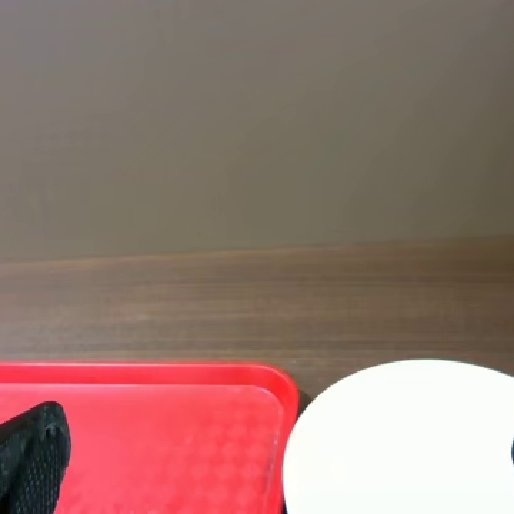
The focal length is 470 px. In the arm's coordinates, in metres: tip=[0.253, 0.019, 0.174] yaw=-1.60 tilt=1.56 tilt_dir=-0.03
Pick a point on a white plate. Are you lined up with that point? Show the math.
White plate: pixel (399, 449)
Going straight down, the gripper lands: below the image
Gap right in the image ≈ 0.053 m
Gap up in the image ≈ 0.153 m
Image right, in the arm's axes = (cos(yaw), sin(yaw)) = (cos(-1.60), sin(-1.60)) = (-0.029, -1.000)
Image up, in the arm's axes = (-sin(yaw), cos(yaw)) = (1.000, -0.029)
Move = gap right × image right + gap up × image up = 0.053 × (-0.029, -1.000) + 0.153 × (1.000, -0.029) = (0.151, -0.057) m
New position = tip + move = (0.253, 0.019) + (0.151, -0.057) = (0.404, -0.038) m
Length of the move = √(0.151² + (-0.057)²) = 0.161 m
Lined up (within 0.02 m)? 0.161 ≥ 0.02, so no
